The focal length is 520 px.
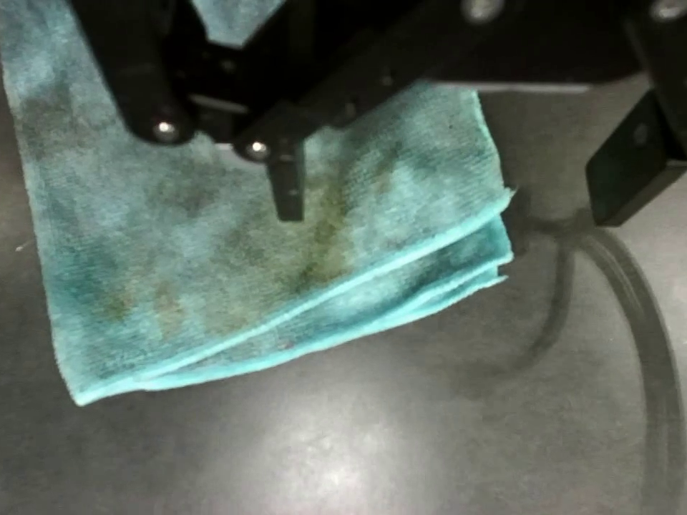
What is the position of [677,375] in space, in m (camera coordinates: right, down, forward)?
(0.124, 0.044, 0.197)

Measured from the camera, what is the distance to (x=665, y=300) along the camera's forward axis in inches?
7.59

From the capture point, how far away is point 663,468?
0.20 metres

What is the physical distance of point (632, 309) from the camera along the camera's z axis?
0.635 feet

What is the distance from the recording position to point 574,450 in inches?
7.96

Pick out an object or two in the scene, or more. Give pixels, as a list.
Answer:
- cloth (183, 235)

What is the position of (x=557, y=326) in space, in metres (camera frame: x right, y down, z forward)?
(0.079, 0.025, 0.194)

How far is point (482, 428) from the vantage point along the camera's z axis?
0.654 feet

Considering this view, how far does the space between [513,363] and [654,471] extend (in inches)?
2.82

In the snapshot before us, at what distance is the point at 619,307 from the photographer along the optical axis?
0.19 m

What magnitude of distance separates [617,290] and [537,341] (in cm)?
3.4

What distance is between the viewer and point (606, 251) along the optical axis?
0.624 feet

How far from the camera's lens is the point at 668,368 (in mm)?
197

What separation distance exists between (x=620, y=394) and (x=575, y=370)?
0.78 inches
